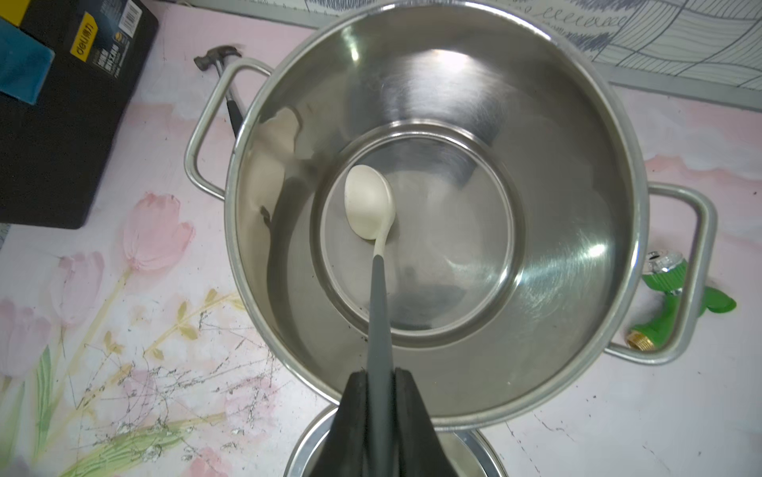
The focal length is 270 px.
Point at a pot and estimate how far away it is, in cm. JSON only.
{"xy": [445, 93], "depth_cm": 26.9}
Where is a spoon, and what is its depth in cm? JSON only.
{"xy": [369, 199], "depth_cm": 28.9}
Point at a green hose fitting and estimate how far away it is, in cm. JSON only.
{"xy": [665, 265], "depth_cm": 26.8}
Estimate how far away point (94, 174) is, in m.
0.386
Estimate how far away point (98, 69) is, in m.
0.359
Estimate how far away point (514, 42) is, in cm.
19.0
